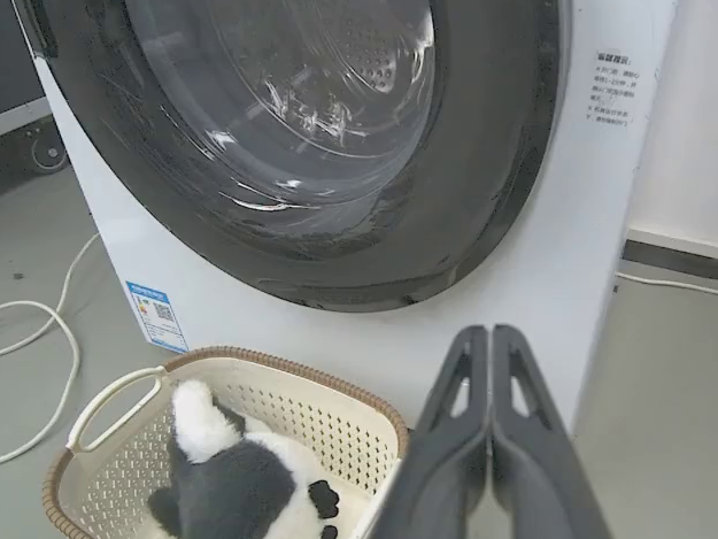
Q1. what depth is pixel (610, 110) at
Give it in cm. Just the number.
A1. 37.5

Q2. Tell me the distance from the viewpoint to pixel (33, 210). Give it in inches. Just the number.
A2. 52.3

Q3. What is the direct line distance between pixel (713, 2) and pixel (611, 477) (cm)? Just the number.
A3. 67.0

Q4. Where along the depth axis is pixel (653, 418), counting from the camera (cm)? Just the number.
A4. 70.4

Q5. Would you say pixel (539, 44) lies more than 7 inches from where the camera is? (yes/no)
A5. Yes

